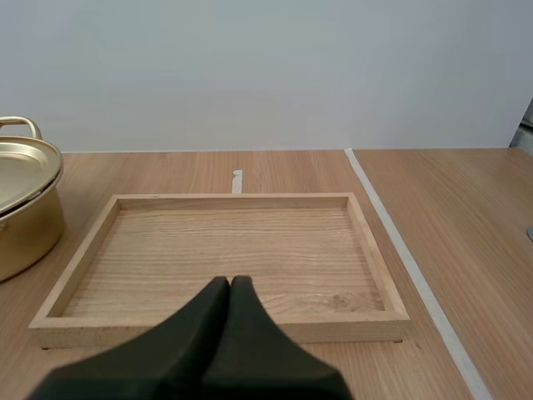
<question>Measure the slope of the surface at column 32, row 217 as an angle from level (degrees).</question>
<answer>73 deg</answer>
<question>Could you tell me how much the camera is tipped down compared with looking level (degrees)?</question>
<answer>35 deg</answer>
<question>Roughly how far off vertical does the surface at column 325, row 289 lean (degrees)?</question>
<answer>89 deg</answer>
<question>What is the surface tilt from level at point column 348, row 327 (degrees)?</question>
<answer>85 deg</answer>
